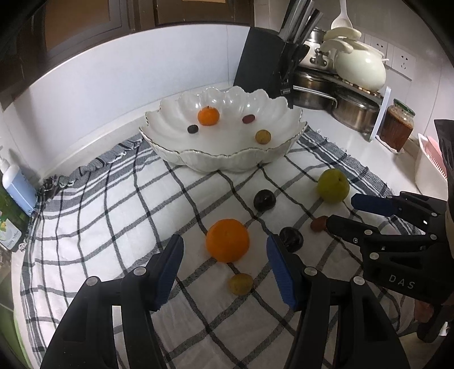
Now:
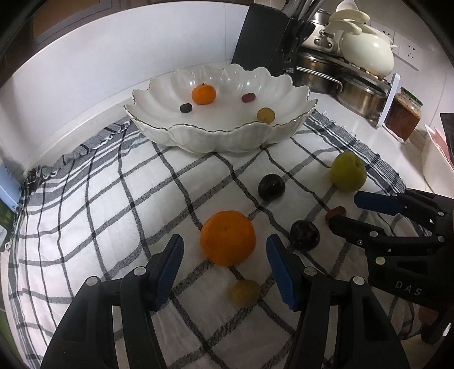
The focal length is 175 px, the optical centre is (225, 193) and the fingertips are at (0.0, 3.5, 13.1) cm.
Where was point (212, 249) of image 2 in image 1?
[214, 250]
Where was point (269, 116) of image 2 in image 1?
[266, 137]
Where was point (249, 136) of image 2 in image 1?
[246, 159]
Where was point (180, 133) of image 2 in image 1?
[190, 157]
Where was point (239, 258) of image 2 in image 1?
[236, 256]
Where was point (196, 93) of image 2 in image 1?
[201, 115]
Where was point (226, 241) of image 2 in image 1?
[226, 243]
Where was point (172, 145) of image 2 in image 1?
[181, 164]
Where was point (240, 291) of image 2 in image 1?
[236, 282]
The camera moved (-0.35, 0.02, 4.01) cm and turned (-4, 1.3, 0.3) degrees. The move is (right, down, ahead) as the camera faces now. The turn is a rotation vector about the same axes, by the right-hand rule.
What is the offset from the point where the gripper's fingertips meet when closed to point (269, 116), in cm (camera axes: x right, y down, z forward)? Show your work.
Same point in image 1: (266, 137)
Lens distortion: small
Corrected for the turn = (266, 137) rotated by (4, -1.3, -0.3) degrees = (262, 123)
Disparity in x = 262 - 269 = -7 px, too small to triangulate
Depth by eye ≈ 24.1 cm
Right of the camera ≈ 6.7 cm
Down from the camera ≈ -11.6 cm
From the fingertips = (right, down, depth) - fingertips = (6.7, -11.6, 24.1) - (0.0, 3.5, 13.1) = (6.7, -15.1, 11.0) cm
Would closing now pinch that exact spot? no
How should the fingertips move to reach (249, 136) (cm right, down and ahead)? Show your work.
Same point in image 1: (246, 159)
Lens distortion: too large to triangulate
Depth by eye ≈ 15.7 cm
Right of the camera ≈ 2.3 cm
Down from the camera ≈ -5.3 cm
From the fingertips = (right, down, depth) - fingertips = (2.3, -5.3, 15.7) - (0.0, 3.5, 13.1) = (2.3, -8.8, 2.6) cm
Would closing now pinch that exact spot? no
